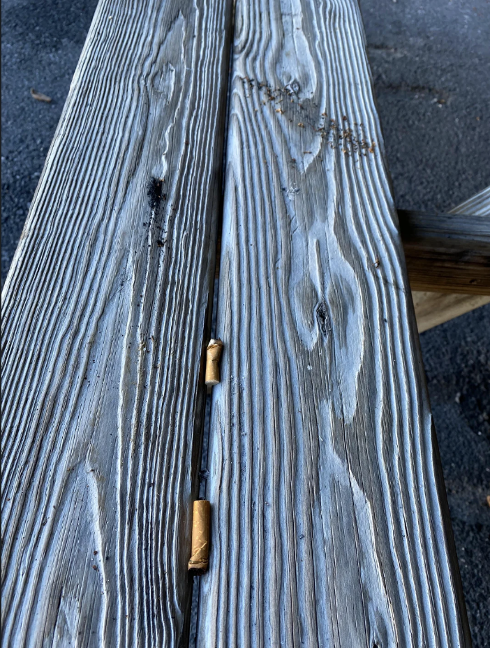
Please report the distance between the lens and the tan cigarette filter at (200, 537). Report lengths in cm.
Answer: 21.2
